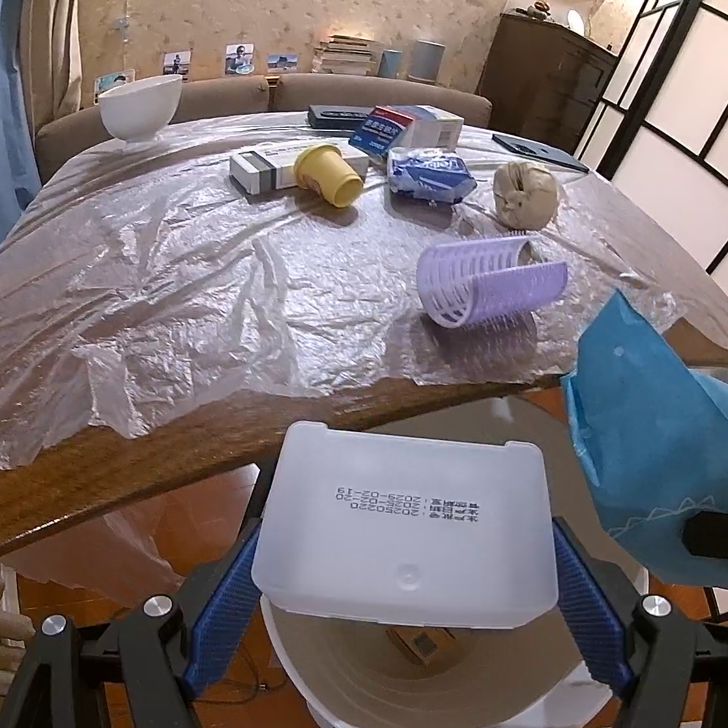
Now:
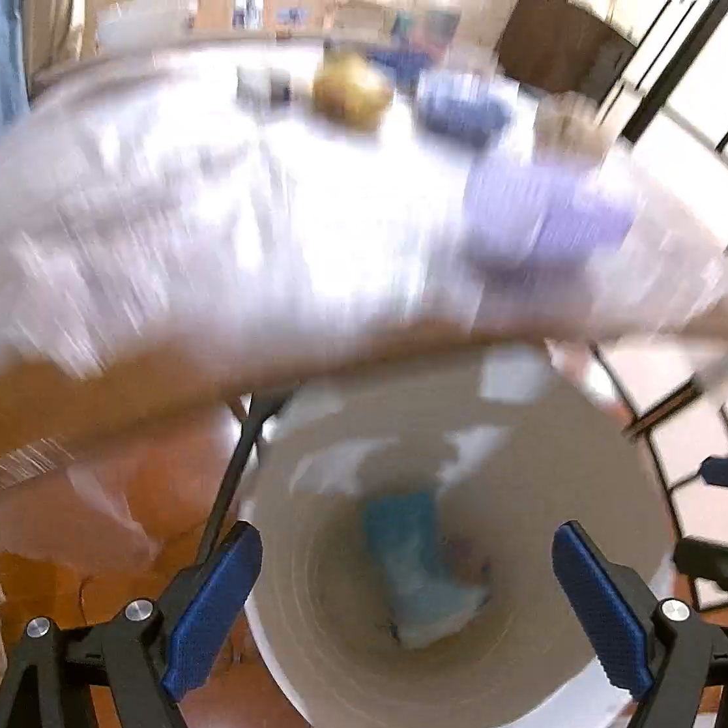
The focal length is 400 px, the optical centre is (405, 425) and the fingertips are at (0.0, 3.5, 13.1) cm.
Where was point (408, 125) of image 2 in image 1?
[379, 201]
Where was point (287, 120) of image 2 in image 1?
[275, 207]
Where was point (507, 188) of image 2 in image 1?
[448, 271]
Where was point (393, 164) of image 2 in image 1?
[366, 244]
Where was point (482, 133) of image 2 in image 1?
[447, 204]
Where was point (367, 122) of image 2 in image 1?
[344, 203]
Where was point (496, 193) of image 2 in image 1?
[440, 276]
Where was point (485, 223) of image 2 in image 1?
[433, 297]
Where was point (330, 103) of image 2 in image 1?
[311, 188]
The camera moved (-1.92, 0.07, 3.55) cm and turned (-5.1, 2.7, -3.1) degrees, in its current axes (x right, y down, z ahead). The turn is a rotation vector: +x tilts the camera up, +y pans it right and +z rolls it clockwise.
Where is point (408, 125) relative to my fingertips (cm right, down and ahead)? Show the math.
In image 1: (379, 201)
Lens distortion: noticeable, but triangulation still works here
With the camera's turn undone = (379, 201) rotated by (5.1, -2.7, 3.1) degrees = (372, 149)
Disparity in x = 372 - 408 = -36 px
Pixels from centre = 372 - 405 = -33 px
Depth = (focal length × move right - pixels from centre × move ahead) / disparity = (400 × (-1.92) - (-33) × 3.55) / (-36) = (-768 - (-117.15)) / (-36) = -650.85 / (-36) = 18.1 cm
Right of the camera ≈ 0.2 cm
Down from the camera ≈ -17.1 cm
Offset = (right, down, depth) - fingertips = (0.2, -17.1, 18.1) - (0.0, 3.5, 13.1) = (0.2, -20.6, 5.0) cm
Between the fingers? no
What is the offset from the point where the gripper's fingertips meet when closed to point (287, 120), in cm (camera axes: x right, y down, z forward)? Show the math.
In image 1: (275, 207)
Lens distortion: too large to triangulate
Depth by eye ≈ 15.6 cm
Right of the camera ≈ -6.1 cm
Down from the camera ≈ -15.8 cm
Offset = (right, down, depth) - fingertips = (-6.1, -15.8, 15.6) - (0.0, 3.5, 13.1) = (-6.1, -19.3, 2.5) cm
Between the fingers? no
